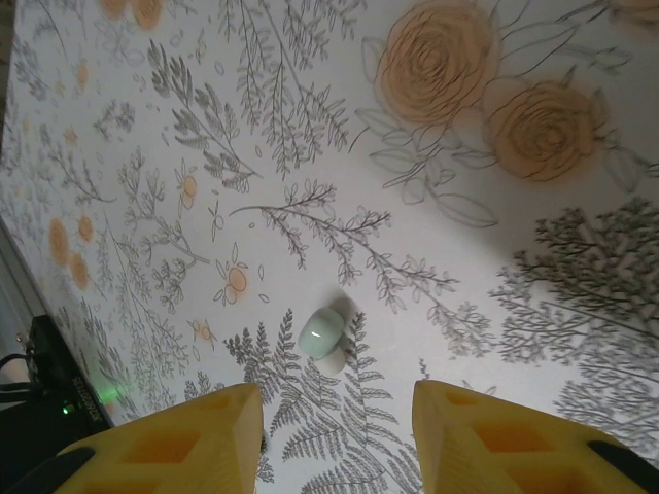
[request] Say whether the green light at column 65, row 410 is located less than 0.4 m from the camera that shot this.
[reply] Yes
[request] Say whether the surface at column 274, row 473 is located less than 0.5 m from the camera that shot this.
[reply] Yes
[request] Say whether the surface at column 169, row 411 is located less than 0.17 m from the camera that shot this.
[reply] Yes
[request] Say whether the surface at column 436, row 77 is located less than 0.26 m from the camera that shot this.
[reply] Yes
